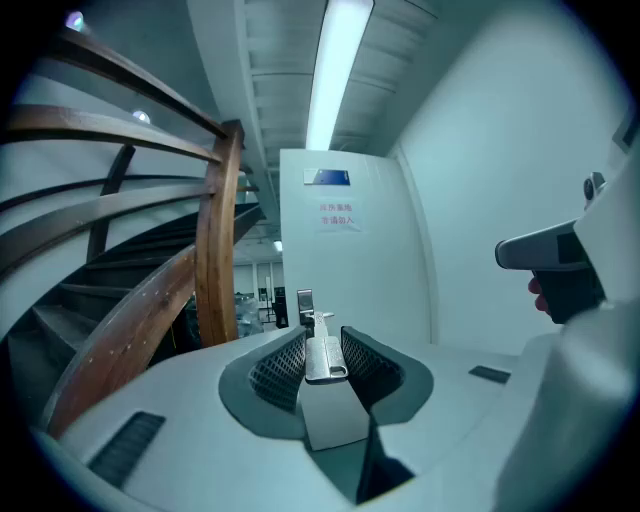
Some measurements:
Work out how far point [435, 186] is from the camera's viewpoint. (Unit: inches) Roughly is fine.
29in
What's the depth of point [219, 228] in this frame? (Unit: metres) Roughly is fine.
0.64m
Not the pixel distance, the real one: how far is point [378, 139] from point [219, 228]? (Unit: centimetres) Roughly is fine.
151cm
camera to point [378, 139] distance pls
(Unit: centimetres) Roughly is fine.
118cm
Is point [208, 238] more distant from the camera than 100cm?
nope
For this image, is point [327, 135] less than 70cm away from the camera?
nope
